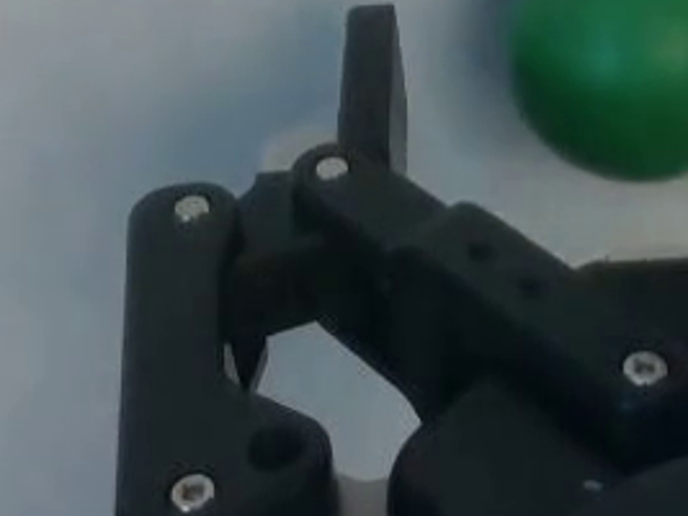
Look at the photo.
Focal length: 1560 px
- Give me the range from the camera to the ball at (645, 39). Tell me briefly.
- Around 220 mm.
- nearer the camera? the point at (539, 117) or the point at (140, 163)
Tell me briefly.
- The point at (539, 117), it seems.
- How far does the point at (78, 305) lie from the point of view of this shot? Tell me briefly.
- Approximately 317 mm.
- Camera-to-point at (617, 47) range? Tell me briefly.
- Estimated at 221 mm.
